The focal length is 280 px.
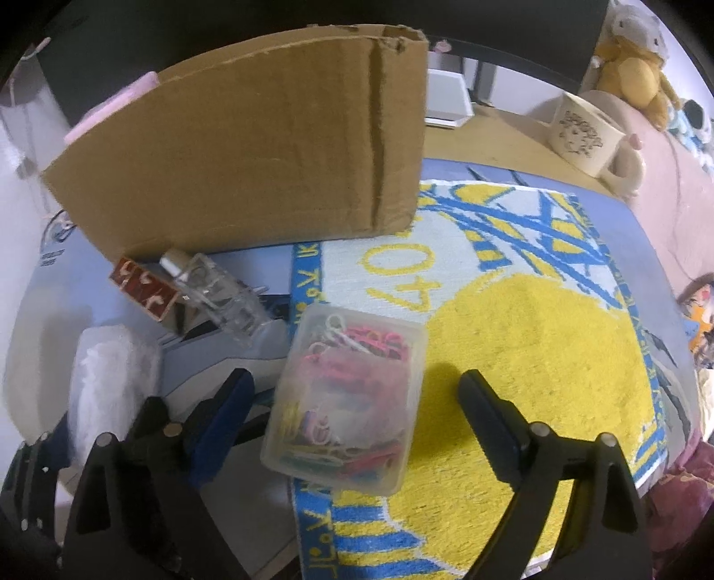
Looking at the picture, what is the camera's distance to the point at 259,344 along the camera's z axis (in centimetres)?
13.1

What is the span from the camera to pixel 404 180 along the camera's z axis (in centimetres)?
11.4

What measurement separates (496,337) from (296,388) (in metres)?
0.101

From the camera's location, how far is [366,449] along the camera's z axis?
0.088 metres

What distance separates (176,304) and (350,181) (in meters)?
0.114

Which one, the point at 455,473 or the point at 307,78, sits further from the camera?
the point at 455,473

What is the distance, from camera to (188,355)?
0.127 metres

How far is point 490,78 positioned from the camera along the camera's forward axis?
0.288 m

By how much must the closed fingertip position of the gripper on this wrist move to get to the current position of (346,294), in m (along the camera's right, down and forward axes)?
(-0.006, -0.038, 0.014)

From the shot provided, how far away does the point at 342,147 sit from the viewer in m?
0.095

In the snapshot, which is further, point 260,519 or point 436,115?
point 436,115

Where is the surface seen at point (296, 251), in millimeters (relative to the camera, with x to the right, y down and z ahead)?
(-35, -26, 157)

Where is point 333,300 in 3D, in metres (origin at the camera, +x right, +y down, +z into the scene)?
(-0.012, 0.002, 0.141)

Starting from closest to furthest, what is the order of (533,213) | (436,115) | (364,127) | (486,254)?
(364,127) → (486,254) → (533,213) → (436,115)

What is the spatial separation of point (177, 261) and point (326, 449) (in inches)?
4.85

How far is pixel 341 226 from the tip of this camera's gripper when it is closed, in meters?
0.074

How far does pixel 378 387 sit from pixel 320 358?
0.025 m

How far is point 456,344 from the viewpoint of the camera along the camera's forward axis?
128 millimetres

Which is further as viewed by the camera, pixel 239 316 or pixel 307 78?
pixel 239 316

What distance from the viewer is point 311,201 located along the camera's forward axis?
0.121 m

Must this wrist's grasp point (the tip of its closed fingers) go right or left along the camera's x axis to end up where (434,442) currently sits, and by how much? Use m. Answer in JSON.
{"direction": "right", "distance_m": 0.034}

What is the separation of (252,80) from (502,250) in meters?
0.162

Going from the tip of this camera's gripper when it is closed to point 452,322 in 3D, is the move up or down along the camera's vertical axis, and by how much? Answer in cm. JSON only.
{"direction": "up", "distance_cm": 2.4}

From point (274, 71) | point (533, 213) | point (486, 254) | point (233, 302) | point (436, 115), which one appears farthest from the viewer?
point (436, 115)

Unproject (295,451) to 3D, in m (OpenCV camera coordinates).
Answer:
(-0.023, 0.057, 0.089)

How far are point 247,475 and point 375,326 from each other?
0.297 ft

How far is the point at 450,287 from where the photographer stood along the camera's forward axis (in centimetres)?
14.4
